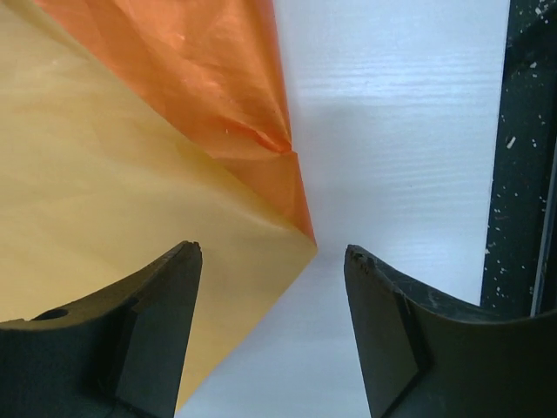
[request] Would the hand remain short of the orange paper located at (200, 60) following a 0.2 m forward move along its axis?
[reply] No
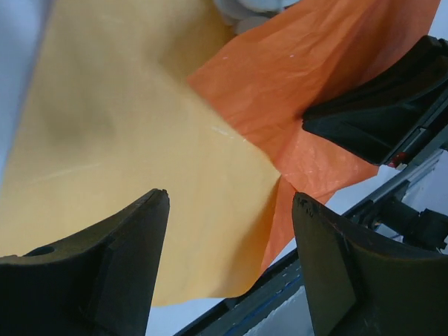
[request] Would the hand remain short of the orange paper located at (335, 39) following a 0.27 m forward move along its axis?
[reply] No
